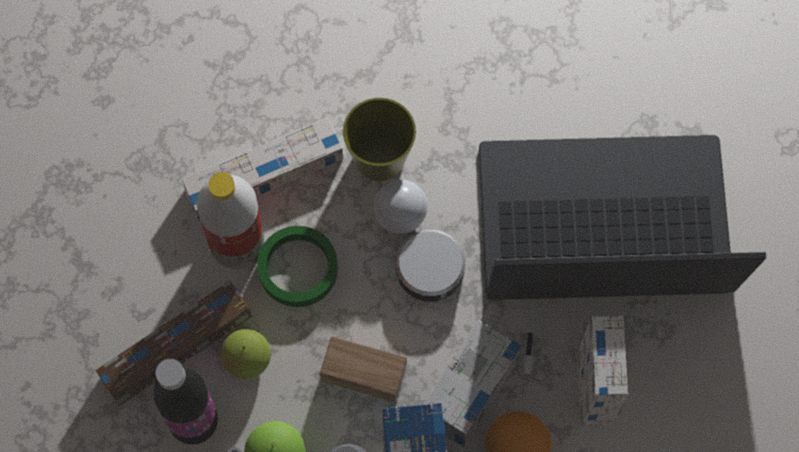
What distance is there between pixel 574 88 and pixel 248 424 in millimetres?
599

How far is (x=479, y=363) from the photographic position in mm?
2050

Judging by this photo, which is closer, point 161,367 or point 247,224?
point 161,367

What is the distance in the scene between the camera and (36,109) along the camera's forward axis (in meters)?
2.236

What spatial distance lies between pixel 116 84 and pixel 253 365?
432 millimetres

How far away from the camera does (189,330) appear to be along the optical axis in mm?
2102

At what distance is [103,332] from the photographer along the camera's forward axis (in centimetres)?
213.9

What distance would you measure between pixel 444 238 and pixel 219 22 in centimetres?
42.5

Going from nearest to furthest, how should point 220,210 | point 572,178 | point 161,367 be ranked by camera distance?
point 161,367, point 220,210, point 572,178

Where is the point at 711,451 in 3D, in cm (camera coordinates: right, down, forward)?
(37.4, 27.0, 209.3)

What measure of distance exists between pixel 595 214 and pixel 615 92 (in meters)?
0.174

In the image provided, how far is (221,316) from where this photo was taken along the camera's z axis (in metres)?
2.107

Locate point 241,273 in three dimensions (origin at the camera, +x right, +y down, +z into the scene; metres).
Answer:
(-0.195, 0.059, 2.165)

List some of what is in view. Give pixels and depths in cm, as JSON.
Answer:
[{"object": "bottle", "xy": [231, 220], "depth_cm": 202.1}, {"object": "box", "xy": [275, 160], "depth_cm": 217.3}]

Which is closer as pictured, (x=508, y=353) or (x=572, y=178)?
(x=508, y=353)

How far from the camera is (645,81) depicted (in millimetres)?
2251

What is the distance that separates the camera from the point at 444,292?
2124 mm

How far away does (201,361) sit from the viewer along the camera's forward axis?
2.128 m
